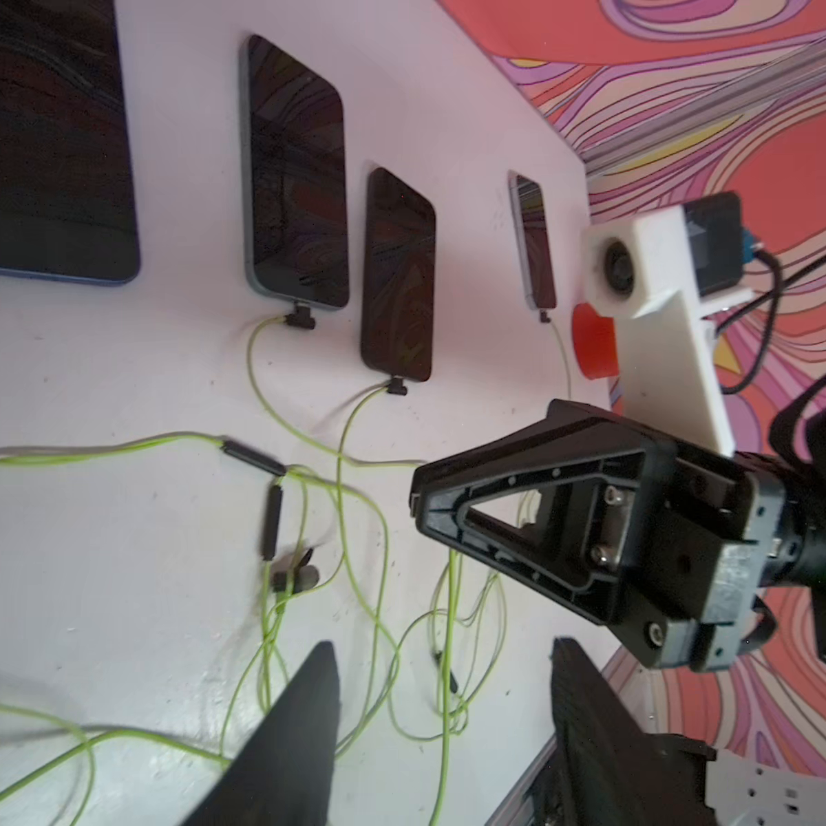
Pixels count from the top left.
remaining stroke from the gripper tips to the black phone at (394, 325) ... 27 cm.
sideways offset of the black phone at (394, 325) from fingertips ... Left: 4 cm.
